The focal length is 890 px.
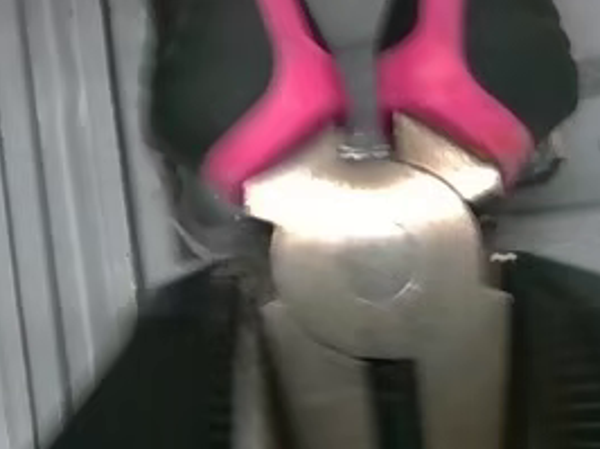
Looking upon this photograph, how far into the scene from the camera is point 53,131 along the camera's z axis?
0.119 metres

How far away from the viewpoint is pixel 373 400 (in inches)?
3.68

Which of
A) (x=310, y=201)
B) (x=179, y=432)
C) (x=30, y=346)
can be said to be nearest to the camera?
(x=179, y=432)

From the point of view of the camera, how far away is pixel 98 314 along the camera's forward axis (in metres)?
0.118

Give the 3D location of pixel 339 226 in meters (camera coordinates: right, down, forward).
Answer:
(0.004, 0.000, 0.093)

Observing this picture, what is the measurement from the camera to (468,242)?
0.093 m

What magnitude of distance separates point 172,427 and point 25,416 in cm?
5.6

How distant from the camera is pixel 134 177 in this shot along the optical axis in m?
0.122

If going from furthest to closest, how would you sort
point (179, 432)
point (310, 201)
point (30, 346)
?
point (30, 346)
point (310, 201)
point (179, 432)

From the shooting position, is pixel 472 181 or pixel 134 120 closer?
pixel 472 181

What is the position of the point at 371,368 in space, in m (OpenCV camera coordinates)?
(0.007, 0.015, 0.094)

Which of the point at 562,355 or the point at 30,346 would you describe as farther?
the point at 30,346

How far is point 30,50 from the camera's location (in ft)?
0.390

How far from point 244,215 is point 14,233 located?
40mm

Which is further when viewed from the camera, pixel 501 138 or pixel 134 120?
pixel 134 120

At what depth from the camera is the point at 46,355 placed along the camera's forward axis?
0.389 feet

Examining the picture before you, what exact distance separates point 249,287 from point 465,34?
0.036 metres

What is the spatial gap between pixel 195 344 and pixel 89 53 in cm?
5.6

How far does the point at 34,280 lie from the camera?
119 millimetres

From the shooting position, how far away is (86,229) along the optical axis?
4.68 inches

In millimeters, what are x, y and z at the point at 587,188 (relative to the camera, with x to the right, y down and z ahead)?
(38, -5, 119)

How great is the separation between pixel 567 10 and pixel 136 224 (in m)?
0.064
